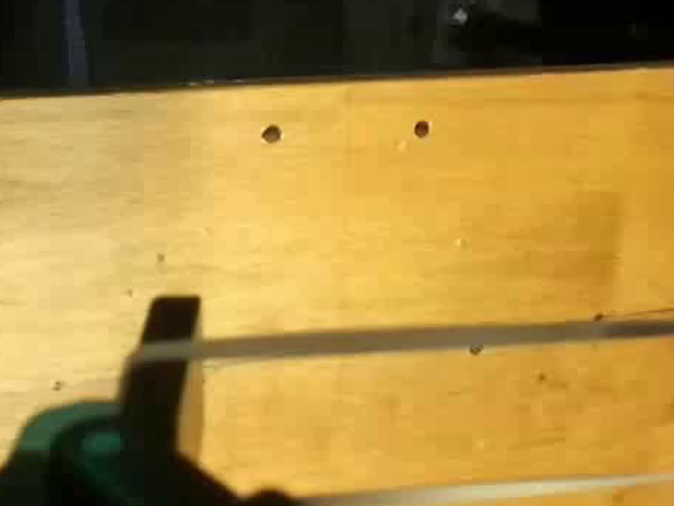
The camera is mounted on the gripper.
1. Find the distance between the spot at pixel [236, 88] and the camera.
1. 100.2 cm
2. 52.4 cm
2
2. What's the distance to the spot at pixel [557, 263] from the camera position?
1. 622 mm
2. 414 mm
1
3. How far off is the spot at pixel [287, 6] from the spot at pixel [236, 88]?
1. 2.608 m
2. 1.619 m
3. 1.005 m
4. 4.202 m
3
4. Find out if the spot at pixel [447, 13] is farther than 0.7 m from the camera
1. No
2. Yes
2
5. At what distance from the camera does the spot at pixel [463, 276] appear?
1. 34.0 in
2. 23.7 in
2
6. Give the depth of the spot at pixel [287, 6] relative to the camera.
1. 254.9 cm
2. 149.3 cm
2
